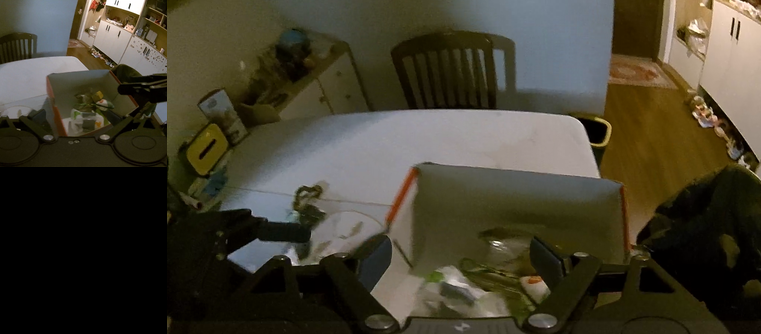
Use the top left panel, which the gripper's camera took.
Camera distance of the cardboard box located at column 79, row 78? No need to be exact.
about 37 cm
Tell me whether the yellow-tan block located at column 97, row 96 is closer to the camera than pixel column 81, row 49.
yes
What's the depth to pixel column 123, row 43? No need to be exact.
about 166 cm
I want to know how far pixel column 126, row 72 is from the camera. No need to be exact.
about 70 cm
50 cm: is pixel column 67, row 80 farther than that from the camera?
no
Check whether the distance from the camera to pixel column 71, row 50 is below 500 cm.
yes
